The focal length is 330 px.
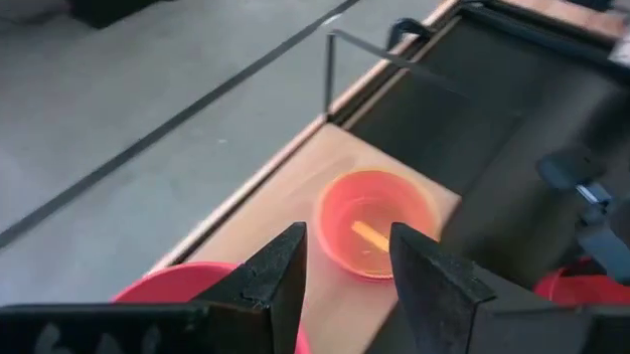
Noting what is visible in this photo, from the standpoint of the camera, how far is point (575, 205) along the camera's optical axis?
0.418m

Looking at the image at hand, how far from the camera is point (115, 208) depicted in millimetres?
1392

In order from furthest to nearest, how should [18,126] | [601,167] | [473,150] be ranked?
[18,126], [473,150], [601,167]

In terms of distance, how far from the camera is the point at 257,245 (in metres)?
0.352

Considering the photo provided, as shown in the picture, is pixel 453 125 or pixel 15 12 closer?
pixel 453 125

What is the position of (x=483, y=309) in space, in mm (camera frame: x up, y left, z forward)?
(-23, -29, 55)

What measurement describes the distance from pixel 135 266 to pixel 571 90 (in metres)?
1.408

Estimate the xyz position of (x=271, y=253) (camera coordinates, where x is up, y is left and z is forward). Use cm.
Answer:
(-1.9, 1.1, 8.0)

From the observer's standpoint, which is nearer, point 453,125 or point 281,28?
point 453,125

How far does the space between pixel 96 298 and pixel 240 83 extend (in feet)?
3.928

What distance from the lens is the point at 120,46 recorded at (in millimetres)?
2022

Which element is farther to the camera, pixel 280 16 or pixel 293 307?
pixel 280 16

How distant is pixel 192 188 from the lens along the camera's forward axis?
1.428 meters

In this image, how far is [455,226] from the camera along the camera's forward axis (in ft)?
1.339

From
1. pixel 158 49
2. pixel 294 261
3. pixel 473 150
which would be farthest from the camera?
pixel 158 49

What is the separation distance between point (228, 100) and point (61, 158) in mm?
836

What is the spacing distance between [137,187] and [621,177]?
1.574 meters

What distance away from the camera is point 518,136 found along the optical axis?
0.483 meters

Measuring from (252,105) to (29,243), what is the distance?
3.663ft

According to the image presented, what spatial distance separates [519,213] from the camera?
415 mm

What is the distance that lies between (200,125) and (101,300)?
868 mm

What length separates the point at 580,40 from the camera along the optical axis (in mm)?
589

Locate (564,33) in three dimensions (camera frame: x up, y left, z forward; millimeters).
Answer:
(270, -470, 602)
